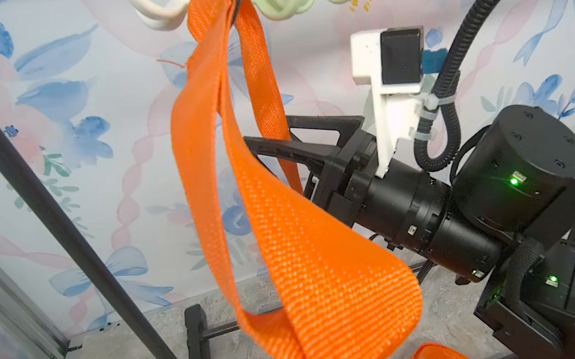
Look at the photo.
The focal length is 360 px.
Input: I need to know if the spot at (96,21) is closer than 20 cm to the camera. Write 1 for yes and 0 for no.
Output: 0
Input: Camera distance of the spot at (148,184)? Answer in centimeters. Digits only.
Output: 57.1
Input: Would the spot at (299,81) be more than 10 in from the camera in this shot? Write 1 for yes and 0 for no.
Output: 1
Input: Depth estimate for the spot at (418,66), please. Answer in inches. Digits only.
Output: 8.5
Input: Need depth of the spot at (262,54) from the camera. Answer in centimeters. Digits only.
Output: 25.1
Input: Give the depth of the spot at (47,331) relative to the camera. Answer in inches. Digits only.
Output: 25.4
